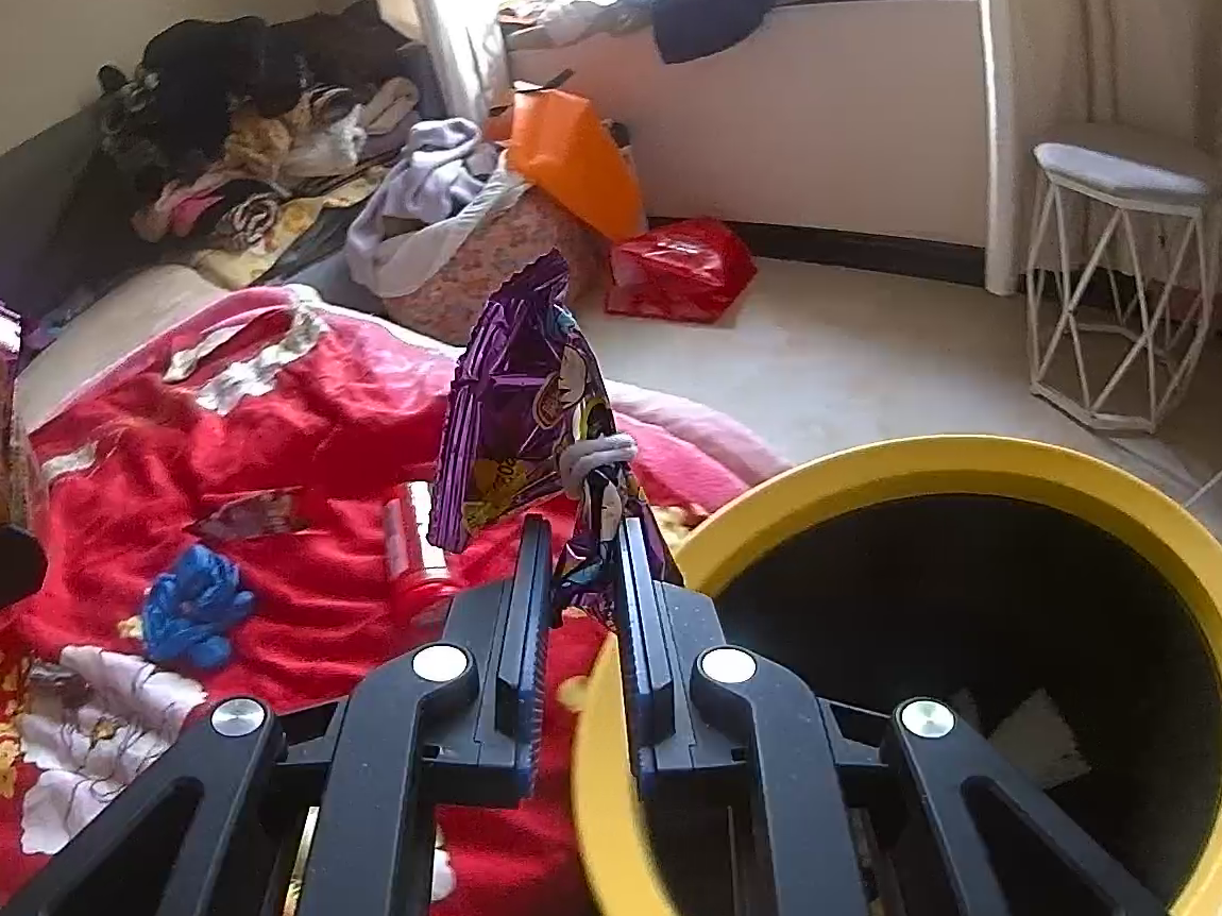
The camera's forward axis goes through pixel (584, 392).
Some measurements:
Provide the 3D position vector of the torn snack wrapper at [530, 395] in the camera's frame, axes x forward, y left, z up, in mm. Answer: (130, 10, -4)
